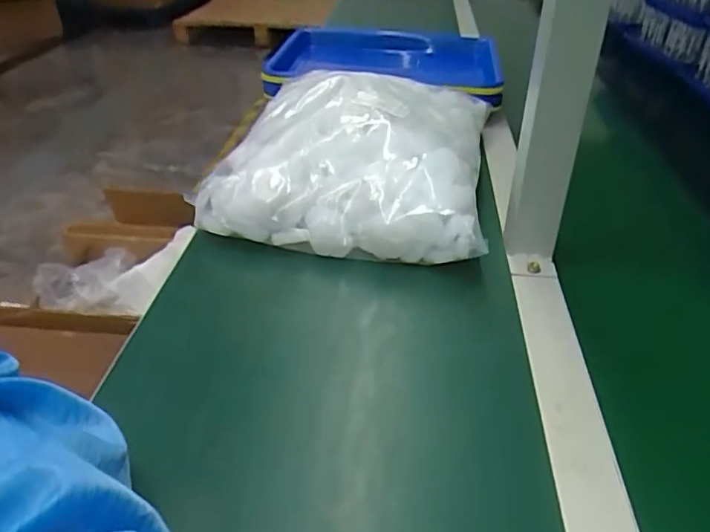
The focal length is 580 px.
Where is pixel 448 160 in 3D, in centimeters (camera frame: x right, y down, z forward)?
(8.8, -10.0, 54.9)

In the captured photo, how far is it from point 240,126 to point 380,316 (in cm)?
192.3

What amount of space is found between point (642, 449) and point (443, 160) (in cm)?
37.5

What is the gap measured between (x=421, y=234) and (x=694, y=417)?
0.352m

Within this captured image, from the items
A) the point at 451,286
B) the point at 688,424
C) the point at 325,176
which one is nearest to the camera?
the point at 451,286

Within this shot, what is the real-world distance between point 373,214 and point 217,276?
0.477 ft

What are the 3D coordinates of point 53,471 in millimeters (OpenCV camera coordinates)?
(-122, 83, 235)

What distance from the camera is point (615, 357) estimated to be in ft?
1.923

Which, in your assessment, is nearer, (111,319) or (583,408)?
(583,408)

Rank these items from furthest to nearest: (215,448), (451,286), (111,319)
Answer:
1. (111,319)
2. (451,286)
3. (215,448)

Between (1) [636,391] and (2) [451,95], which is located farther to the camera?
(2) [451,95]

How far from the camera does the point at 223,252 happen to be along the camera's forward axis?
1.712ft

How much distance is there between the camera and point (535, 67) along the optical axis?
0.459 metres

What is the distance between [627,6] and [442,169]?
906 millimetres

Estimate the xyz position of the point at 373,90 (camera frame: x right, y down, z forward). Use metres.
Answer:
(0.018, -0.170, 0.564)

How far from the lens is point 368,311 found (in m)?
0.471

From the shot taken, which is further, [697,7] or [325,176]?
[697,7]

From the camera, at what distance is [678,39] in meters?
1.086

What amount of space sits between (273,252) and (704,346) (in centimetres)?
42.5

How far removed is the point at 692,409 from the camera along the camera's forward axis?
1.934 ft

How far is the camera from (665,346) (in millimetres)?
574

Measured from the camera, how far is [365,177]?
0.511 meters

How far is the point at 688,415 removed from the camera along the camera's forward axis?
59.5 centimetres
